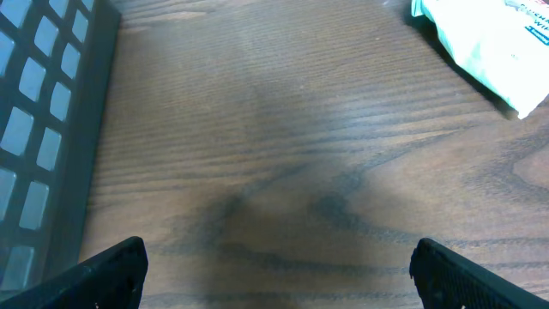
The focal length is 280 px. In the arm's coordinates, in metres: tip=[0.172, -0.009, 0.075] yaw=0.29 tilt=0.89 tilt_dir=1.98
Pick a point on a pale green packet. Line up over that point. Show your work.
Pale green packet: at (492, 30)
Where the gripper would land: (294, 265)
Error right in the image ≈ 0.135 m
Error up in the image ≈ 0.142 m
Image right, in the arm's axes = (cos(yaw), sin(yaw)) = (cos(0.29), sin(0.29)) = (0.958, 0.286)
Image up, in the arm's axes = (-sin(yaw), cos(yaw)) = (-0.286, 0.958)
Move = error right × image right + error up × image up = 0.135 × (0.958, 0.286) + 0.142 × (-0.286, 0.958) = (0.089, 0.175) m
Goal = tip + move = (0.172, -0.009) + (0.089, 0.175) = (0.261, 0.166) m
Distance to move = √(0.089² + 0.175²) = 0.196 m
Lined up before moving (within 0.02 m)? 0.196 ≥ 0.02, so no
